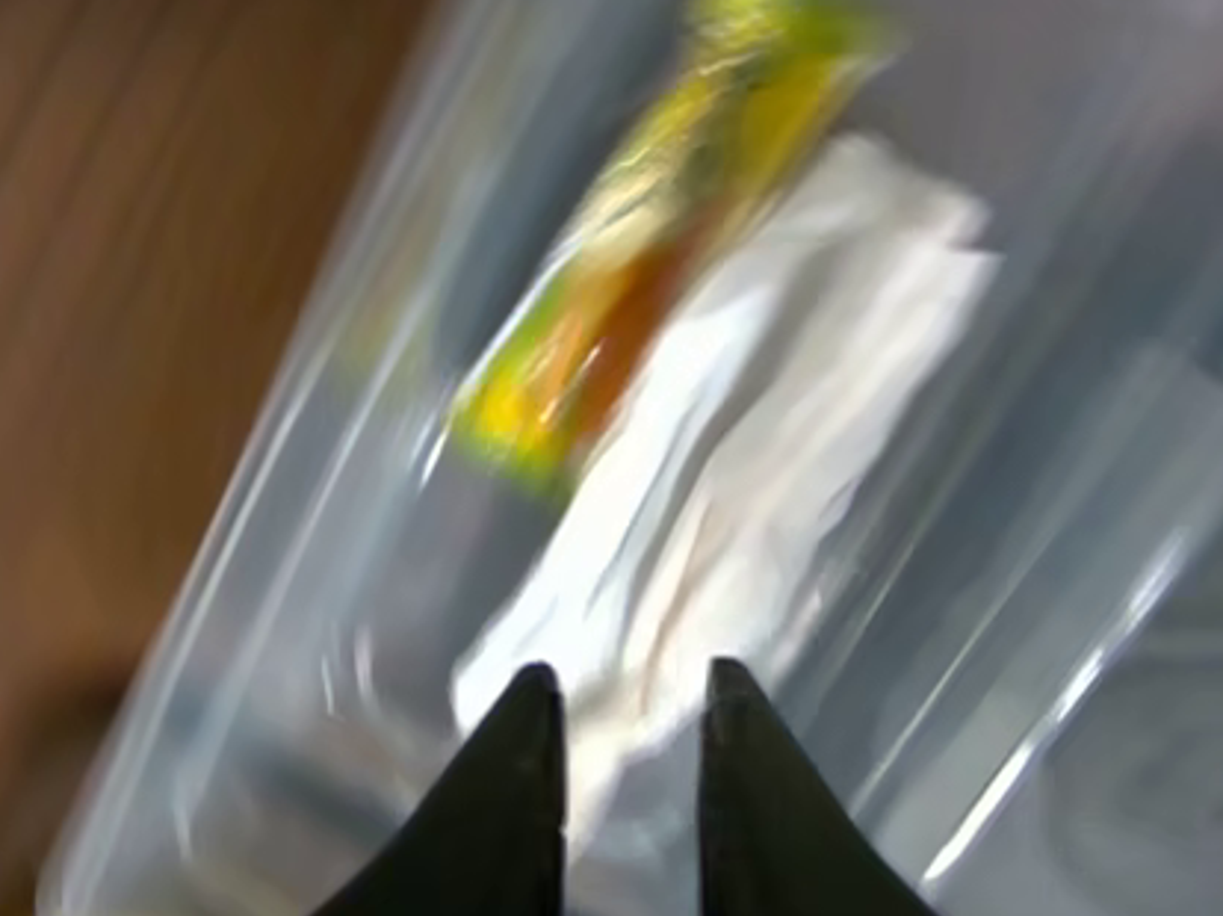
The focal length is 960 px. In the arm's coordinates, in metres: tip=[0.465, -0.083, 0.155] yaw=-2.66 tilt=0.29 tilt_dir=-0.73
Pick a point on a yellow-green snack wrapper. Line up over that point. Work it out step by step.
Yellow-green snack wrapper: at (784, 51)
Going straight down, the gripper lands at: (681, 459)
Gap right in the image ≈ 0.022 m
Gap up in the image ≈ 0.094 m
Image right, in the arm's axes = (cos(yaw), sin(yaw)) = (cos(-2.66), sin(-2.66)) = (-0.886, -0.463)
Image up, in the arm's axes = (-sin(yaw), cos(yaw)) = (0.463, -0.886)
Move = gap right × image right + gap up × image up = 0.022 × (-0.886, -0.463) + 0.094 × (0.463, -0.886) = (0.024, -0.093) m
Target = tip + move = (0.465, -0.083) + (0.024, -0.093) = (0.489, -0.176) m
Length of the move = √(0.024² + (-0.093)²) = 0.096 m
Lined up before moving (within 0.02 m)? 0.096 ≥ 0.02, so no
